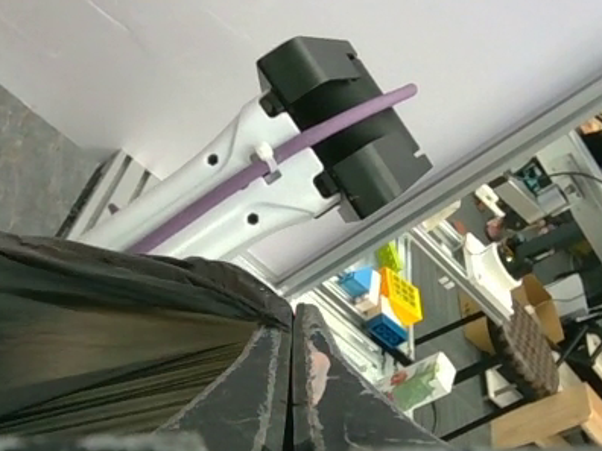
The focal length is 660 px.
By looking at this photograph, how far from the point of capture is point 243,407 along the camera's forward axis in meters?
0.09

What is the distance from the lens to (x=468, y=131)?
0.76 metres

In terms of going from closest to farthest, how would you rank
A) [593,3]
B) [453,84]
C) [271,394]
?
[271,394]
[593,3]
[453,84]

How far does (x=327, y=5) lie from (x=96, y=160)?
0.33 metres

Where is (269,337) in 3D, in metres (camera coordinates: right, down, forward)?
(-0.006, 0.020, 0.118)

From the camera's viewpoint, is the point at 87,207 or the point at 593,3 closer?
the point at 593,3

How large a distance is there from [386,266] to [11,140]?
654mm

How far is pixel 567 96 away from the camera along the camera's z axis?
721 millimetres

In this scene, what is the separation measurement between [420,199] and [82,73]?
42.7cm

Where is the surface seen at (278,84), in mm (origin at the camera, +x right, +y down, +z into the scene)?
(-11, -67, 315)

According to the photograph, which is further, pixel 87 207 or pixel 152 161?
pixel 152 161

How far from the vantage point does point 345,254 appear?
2.851 feet

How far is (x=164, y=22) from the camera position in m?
0.71

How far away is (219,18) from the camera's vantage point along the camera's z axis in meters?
0.71

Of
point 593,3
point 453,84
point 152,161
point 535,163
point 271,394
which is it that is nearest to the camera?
point 271,394

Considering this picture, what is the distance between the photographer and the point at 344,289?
1.06m

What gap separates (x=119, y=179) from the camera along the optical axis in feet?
2.63

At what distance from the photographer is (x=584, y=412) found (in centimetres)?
267.9

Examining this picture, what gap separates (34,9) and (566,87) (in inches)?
23.18

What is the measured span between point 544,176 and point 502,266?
464 millimetres

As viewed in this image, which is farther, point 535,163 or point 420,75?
point 535,163

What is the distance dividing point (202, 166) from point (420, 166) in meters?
0.12

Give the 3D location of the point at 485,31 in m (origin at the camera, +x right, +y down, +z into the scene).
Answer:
(0.193, -0.203, 0.687)
